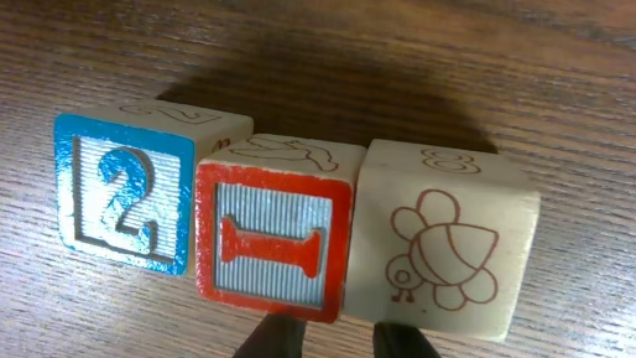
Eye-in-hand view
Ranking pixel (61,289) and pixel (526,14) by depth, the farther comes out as pixel (61,289).
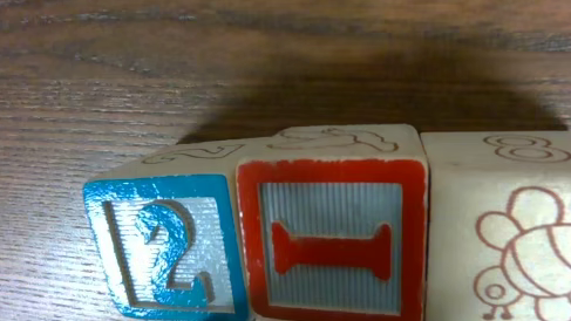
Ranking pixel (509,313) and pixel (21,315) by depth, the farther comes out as pixel (21,315).
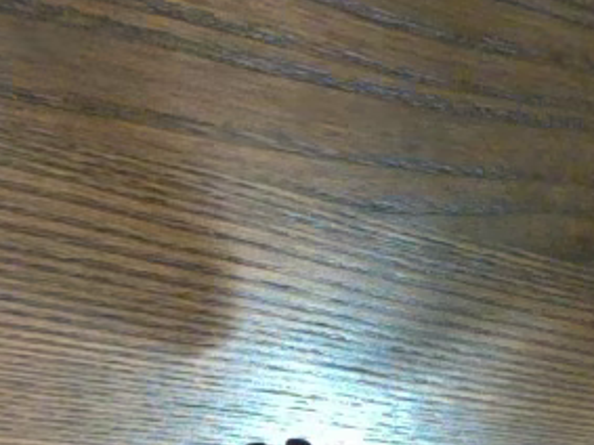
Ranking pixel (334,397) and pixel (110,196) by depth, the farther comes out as pixel (334,397).
